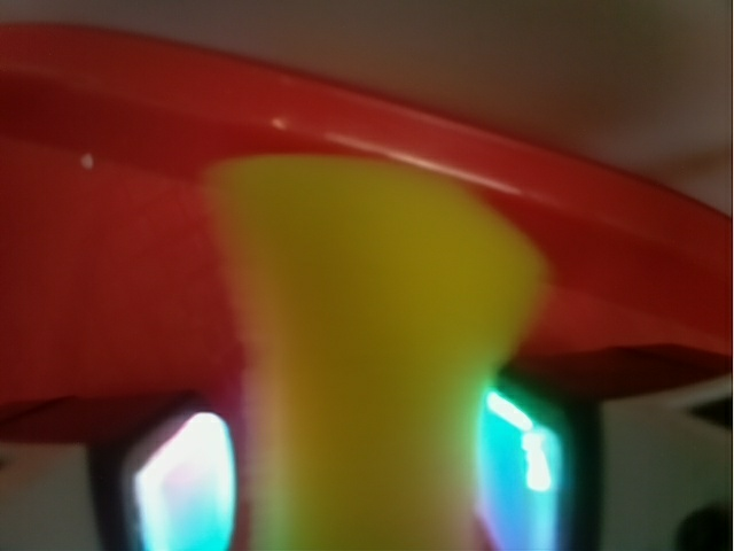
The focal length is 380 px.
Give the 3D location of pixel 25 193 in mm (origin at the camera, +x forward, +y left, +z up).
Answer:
(70, 64, 18)

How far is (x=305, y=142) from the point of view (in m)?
0.066

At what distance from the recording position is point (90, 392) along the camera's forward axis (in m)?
0.067

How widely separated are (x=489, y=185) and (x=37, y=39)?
8.9 cm

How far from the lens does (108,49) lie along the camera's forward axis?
64 mm

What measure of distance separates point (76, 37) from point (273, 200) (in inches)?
1.92

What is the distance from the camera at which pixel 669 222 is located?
6.7 cm

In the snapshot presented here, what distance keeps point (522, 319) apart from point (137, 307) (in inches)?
2.84

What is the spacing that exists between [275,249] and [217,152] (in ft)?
0.070

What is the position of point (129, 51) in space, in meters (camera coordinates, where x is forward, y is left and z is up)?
(0.065, 0.040, 0.042)

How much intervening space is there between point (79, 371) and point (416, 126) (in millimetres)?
76

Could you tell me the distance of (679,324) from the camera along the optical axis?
0.076m

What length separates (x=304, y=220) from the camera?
0.069 m

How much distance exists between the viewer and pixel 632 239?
0.067 metres

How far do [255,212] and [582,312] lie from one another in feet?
0.215

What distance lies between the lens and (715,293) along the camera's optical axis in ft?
0.230

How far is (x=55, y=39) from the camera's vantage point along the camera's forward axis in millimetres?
64

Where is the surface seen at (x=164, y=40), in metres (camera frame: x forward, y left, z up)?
(0.065, 0.034, 0.044)
